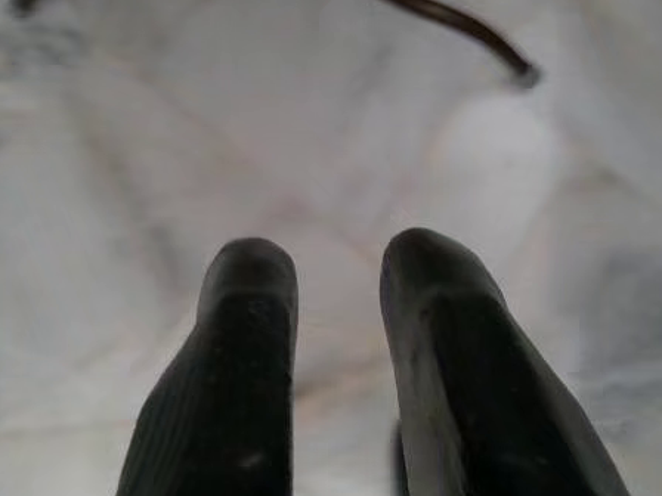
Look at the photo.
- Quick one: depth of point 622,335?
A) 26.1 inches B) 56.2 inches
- A)
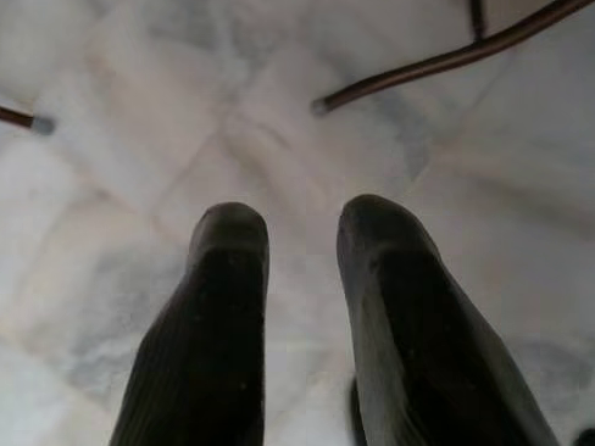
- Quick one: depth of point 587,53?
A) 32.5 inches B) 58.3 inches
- A)
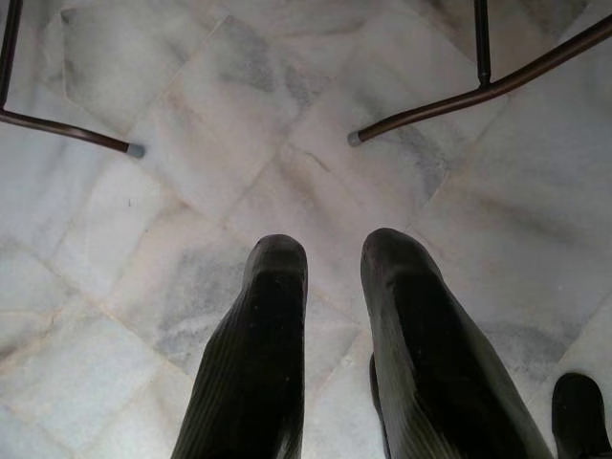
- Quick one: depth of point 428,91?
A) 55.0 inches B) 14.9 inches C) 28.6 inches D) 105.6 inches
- C)
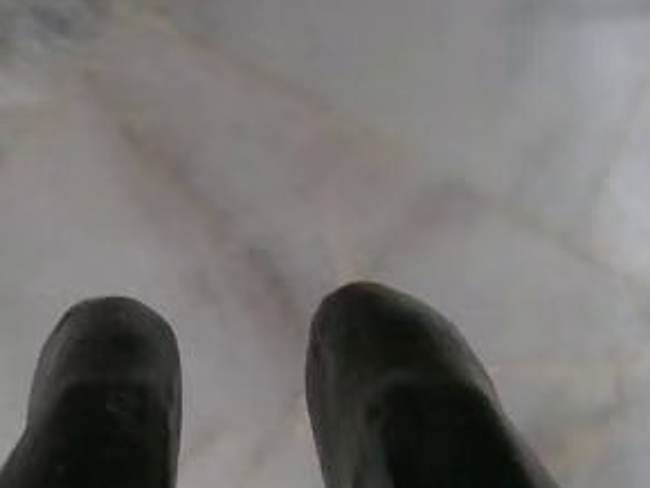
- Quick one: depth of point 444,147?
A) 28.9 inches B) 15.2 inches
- A)
